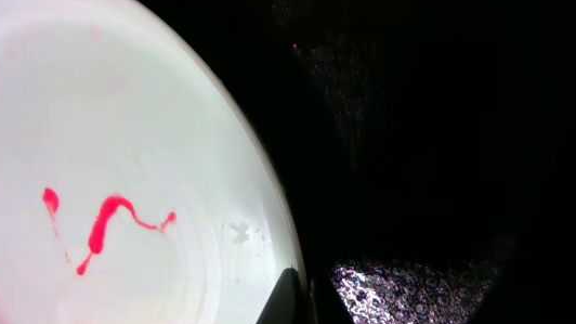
Operator: What depth would a depth sensor at the camera report for the mint plate near (x=135, y=114)?
Robot: approximately 10.6 centimeters
Operator: For the log: distance between the point at (x=33, y=22) and the mint plate near (x=135, y=114)?
Robot: approximately 4.5 centimeters
Operator: What's the range from the camera to the point at (x=369, y=113)?
Robot: approximately 9.4 centimeters
Operator: please estimate depth for the point at (x=375, y=93)
Robot: approximately 9.2 centimeters
Operator: How far into the scene is the point at (x=100, y=134), counting from the camera?
Robot: approximately 11.2 centimeters
Operator: From this vantage point, how far off is the point at (x=288, y=256)?
Robot: approximately 10.2 centimeters
Operator: Work out how far the point at (x=288, y=256) is from the point at (x=187, y=302).
Robot: approximately 4.1 centimeters
Operator: How far does the camera sit from the point at (x=187, y=302)?
Robot: approximately 11.6 centimeters
